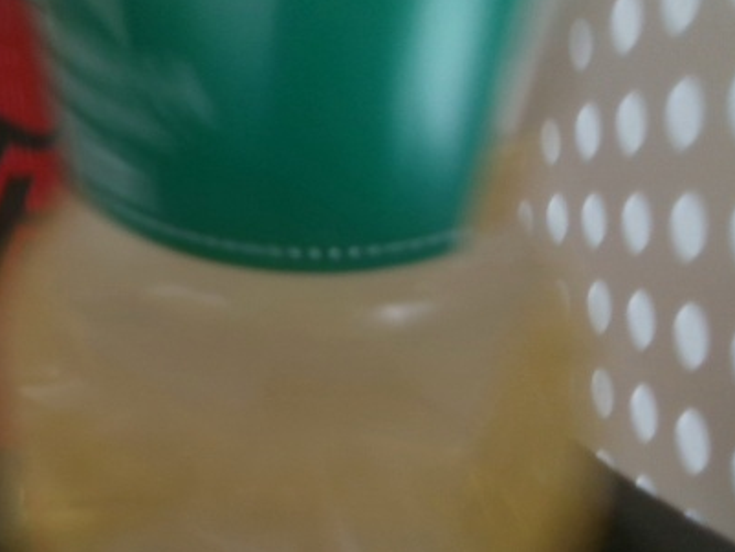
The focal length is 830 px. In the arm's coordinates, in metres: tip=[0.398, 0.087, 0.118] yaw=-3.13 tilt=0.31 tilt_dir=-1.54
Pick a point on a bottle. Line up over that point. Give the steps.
Bottle: at (275, 362)
Where the gripper would land: (266, 384)
Error right in the picture ~ 0.002 m
Error up in the picture ~ 0.004 m
Picture right, in the arm's axes = (cos(yaw), sin(yaw)) = (cos(-3.13), sin(-3.13)) = (-1.000, -0.012)
Picture up, in the arm's axes = (-sin(yaw), cos(yaw)) = (0.012, -1.000)
Move = error right * picture right + error up * picture up = 0.002 * (-1.000, -0.012) + 0.004 * (0.012, -1.000) = (-0.002, -0.004) m
New position = tip + move = (0.398, 0.087) + (-0.002, -0.004) = (0.396, 0.083) m
Distance to move = sqrt((-0.002)**2 + (-0.004)**2) = 0.004 m
Lined up before the move (within 0.02 m)? 0.004 < 0.02, so yes
